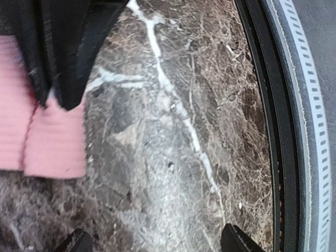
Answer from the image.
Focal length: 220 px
| the pink sock @ (4, 122) up/down from approach axis (gripper frame) (inches) | up: 2 |
| tool tip to the pink sock @ (4, 122) along axis (inches) | 1 |
| left or right the pink sock @ (4, 122) | left |
